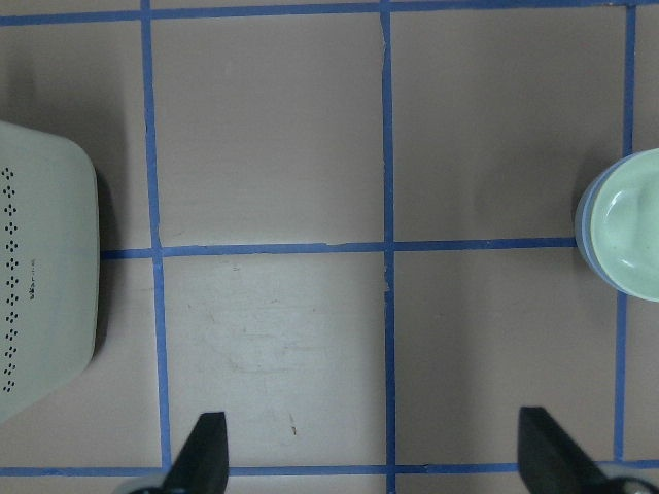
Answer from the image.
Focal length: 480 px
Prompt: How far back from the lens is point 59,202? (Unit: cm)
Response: I'd say 41.1 cm.

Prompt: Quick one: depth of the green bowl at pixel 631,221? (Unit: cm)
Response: I'd say 47.4 cm.

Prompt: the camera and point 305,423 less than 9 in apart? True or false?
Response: False.

